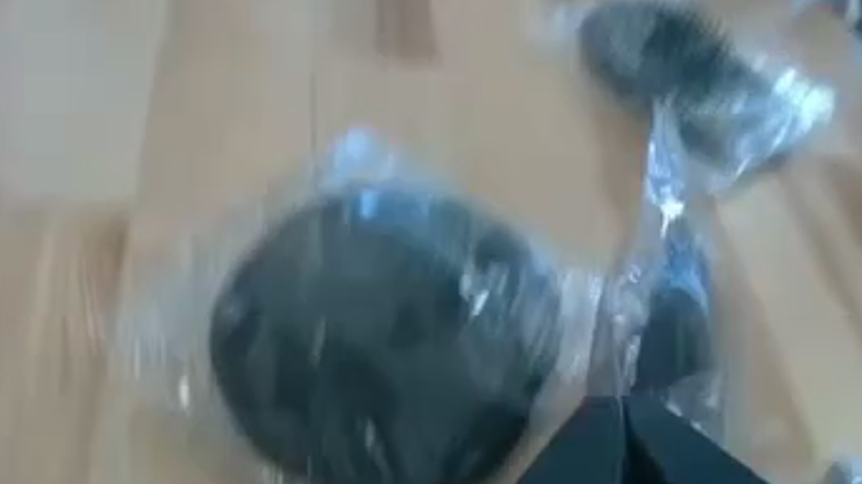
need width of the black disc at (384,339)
Just about 0.075m.
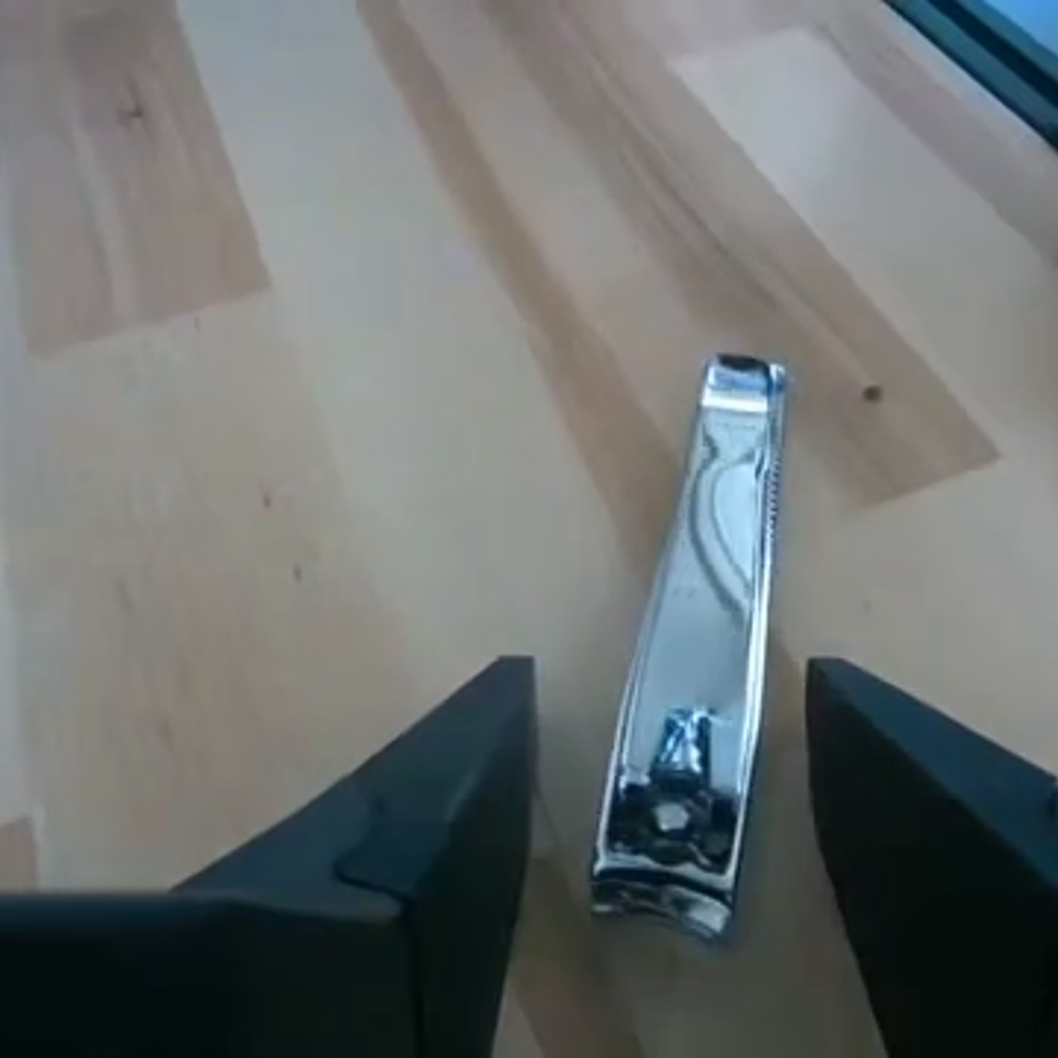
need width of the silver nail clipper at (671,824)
Just about 0.014m.
